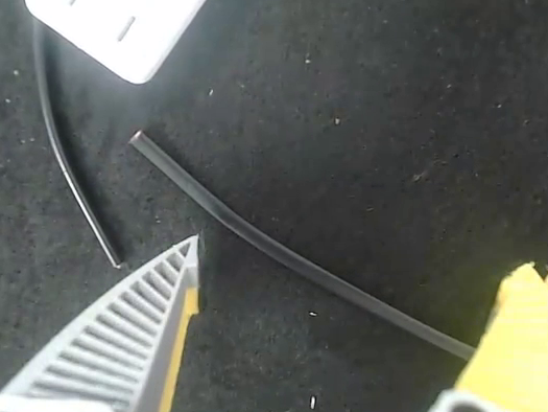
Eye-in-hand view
What's the camera's distance to point x=158, y=66?
1. 71.3 cm 2. 20.6 cm 3. 38.3 cm 4. 11.1 cm
4
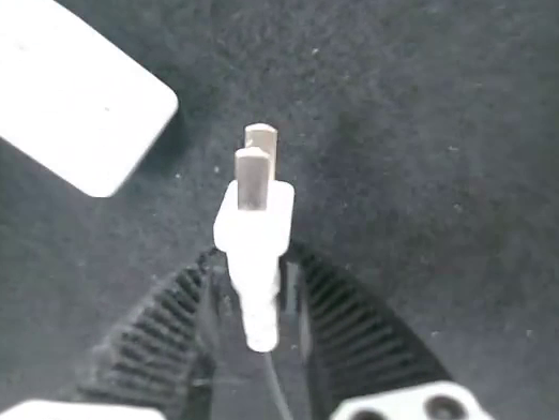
What's the camera's distance to point x=109, y=207?
1. 14.3 cm 2. 7.1 cm
1
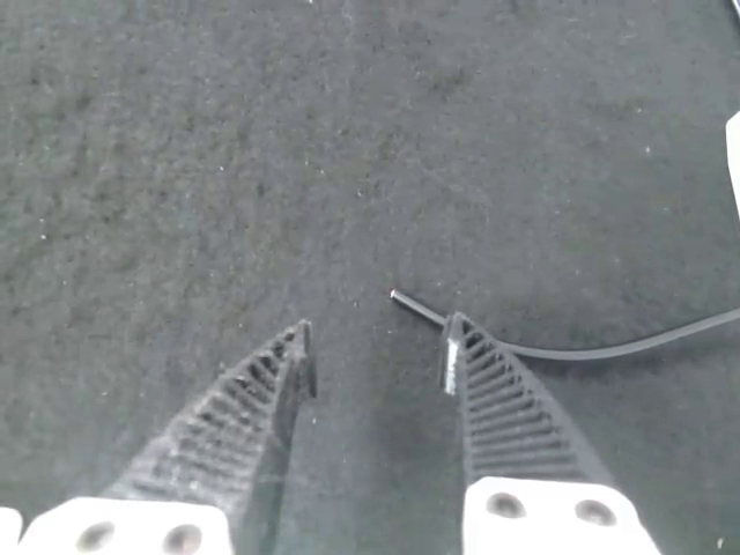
What's the camera's distance to point x=547, y=370?
1. 10.3 cm 2. 15.6 cm 3. 35.9 cm 4. 23.7 cm
2
